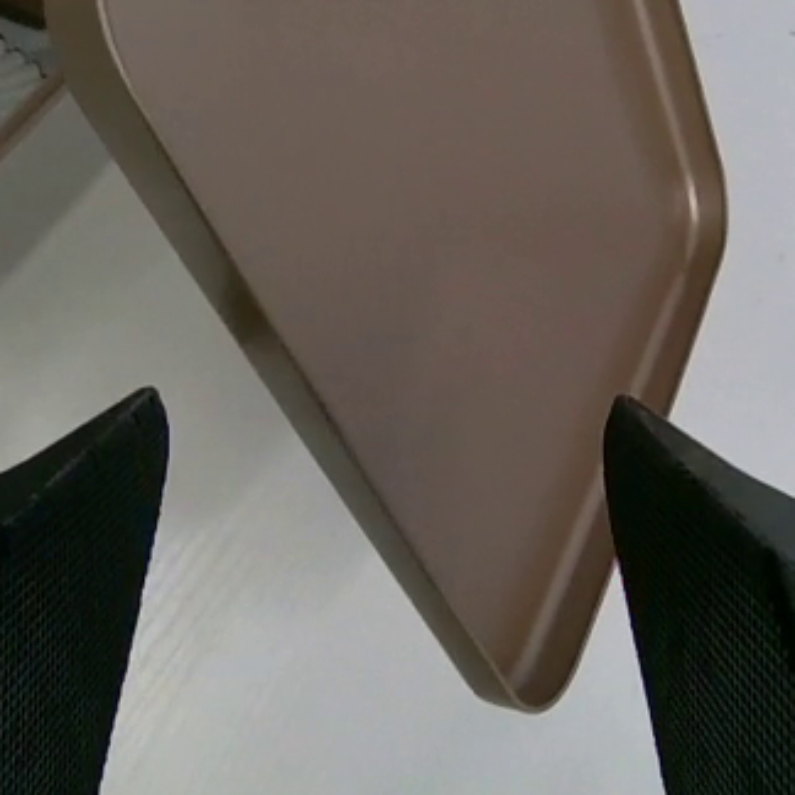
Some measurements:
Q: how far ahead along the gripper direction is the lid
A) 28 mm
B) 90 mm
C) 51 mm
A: C
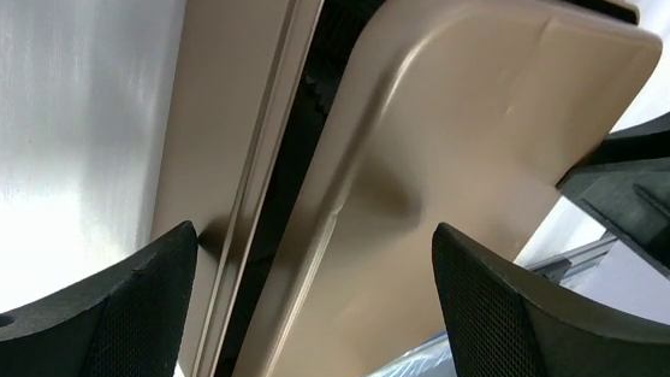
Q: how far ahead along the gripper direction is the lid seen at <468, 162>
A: 15 mm
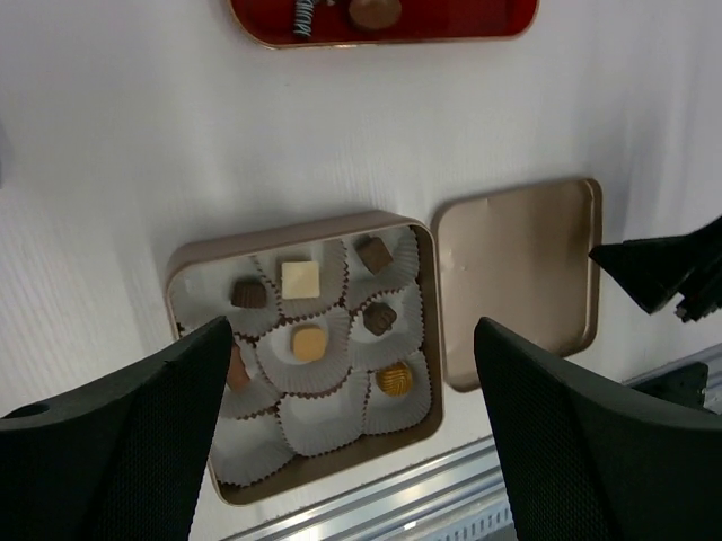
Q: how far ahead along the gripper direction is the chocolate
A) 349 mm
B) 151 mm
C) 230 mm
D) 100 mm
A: D
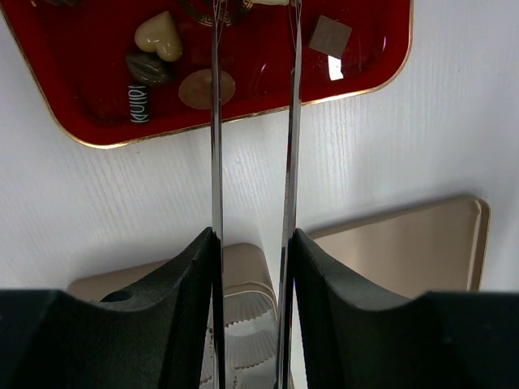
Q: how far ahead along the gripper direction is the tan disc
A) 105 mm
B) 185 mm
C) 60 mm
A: A
